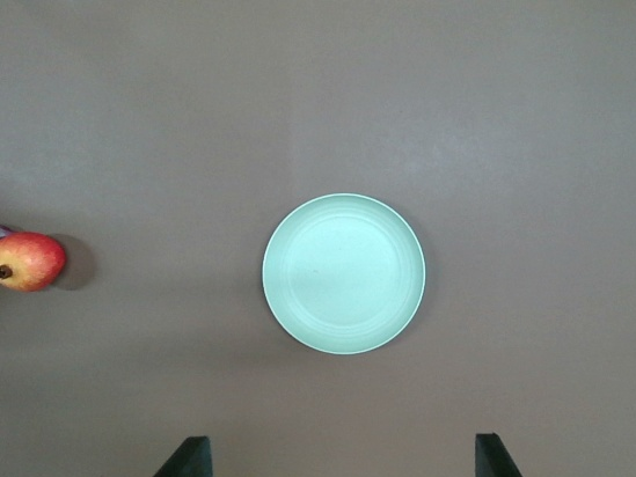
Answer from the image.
### If this photo were flipped left to right, which half would the fruit at 31,257 appear in, left or right?
right

### If someone blew on the fruit at 31,257 from the side facing the middle of the photo, which way would it drift in the image, right or left?
left

